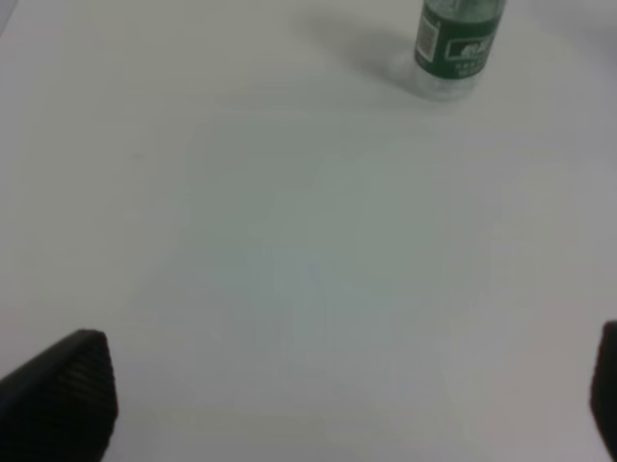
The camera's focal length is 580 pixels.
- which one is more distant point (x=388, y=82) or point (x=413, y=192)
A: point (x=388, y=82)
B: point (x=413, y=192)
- A: point (x=388, y=82)
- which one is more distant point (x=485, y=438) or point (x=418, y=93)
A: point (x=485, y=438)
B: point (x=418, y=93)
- B: point (x=418, y=93)
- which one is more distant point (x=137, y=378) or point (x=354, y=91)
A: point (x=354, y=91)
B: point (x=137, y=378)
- A: point (x=354, y=91)
